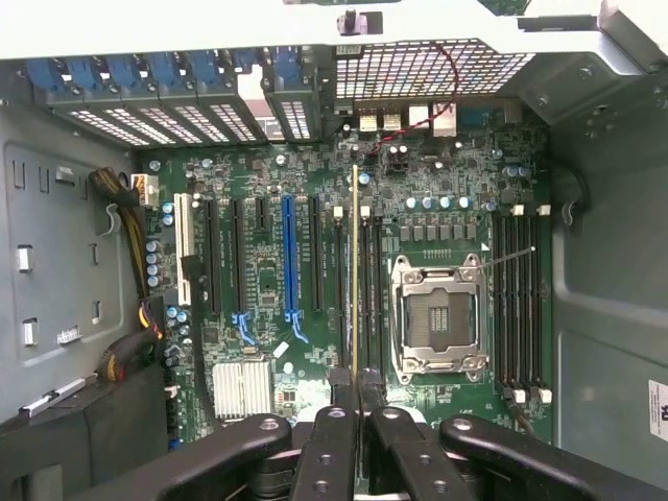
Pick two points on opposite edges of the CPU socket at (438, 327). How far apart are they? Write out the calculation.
Actual size: about 8.2 cm
Edges: (437, 267), (440, 371)
Size in the image = sqrt((440 - 437)^2 + (371 - 267)^2) = 104 px
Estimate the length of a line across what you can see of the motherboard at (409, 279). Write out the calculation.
Actual size: about 31.8 cm
Edges: (151, 288), (550, 275)
Size in the image = sqrt((550 - 151)^2 + (288 - 275)^2) = 399 px
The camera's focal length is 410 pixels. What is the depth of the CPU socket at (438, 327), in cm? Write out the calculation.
Distance from the camera = focal length * actual size / size in the image = 410 * 8.2 / 104 = 32.3 cm
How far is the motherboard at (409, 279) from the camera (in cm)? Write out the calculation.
Distance from the camera = focal length * actual size / size in the image = 410 * 31.8 / 399 = 32.7 cm
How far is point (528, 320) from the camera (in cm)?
32.6
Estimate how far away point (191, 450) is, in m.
0.089
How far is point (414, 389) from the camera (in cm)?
32.9
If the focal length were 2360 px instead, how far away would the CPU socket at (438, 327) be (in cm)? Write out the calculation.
Distance from the camera = focal length * actual size / size in the image = 2360 * 8.2 / 104 = 186.1 cm
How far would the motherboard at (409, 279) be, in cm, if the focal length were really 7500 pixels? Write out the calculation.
Distance from the camera = focal length * actual size / size in the image = 7500 * 31.8 / 399 = 597.7 cm
